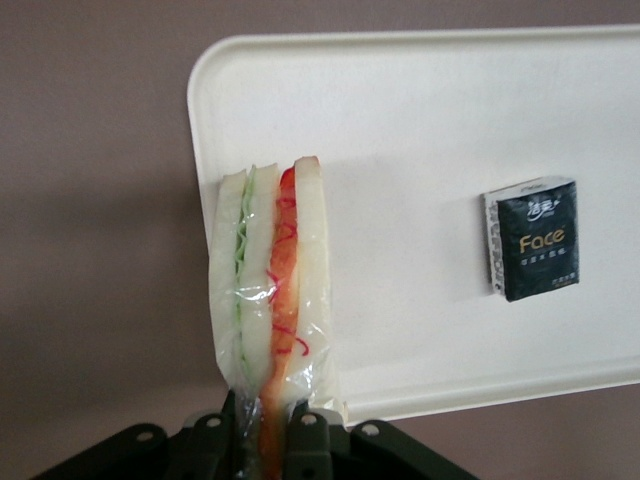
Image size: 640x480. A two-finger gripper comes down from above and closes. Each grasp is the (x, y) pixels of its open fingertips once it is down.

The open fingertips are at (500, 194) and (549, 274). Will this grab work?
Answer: No

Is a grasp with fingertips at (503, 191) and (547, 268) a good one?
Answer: No

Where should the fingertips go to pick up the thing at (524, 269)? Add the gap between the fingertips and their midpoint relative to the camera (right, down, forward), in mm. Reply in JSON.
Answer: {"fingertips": [[475, 253], [569, 172]], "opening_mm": 84, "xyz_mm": [138, -22, 268]}

